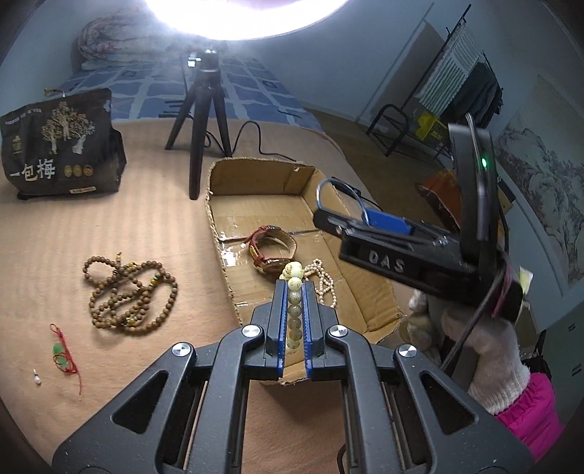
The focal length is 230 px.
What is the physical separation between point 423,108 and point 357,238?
7.306 ft

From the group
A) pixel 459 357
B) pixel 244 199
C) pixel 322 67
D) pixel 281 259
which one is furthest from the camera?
pixel 322 67

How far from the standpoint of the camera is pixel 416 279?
0.107 m

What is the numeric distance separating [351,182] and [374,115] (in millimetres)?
1891

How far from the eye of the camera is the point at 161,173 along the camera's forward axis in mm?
299

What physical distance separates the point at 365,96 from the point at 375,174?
0.950 m

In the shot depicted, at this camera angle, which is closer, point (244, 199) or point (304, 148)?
point (244, 199)

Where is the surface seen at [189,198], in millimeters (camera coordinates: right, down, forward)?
(-146, -45, 293)

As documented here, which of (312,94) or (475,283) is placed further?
(312,94)

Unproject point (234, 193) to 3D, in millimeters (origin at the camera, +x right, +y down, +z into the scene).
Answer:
(-85, -54, 317)

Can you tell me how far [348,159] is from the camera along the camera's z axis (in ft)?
4.394

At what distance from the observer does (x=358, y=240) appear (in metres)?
0.127

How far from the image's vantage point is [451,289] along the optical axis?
96 millimetres

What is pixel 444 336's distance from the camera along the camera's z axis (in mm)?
126

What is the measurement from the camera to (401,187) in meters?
1.409

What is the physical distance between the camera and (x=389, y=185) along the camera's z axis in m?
1.341

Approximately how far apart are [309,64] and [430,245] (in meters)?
1.748
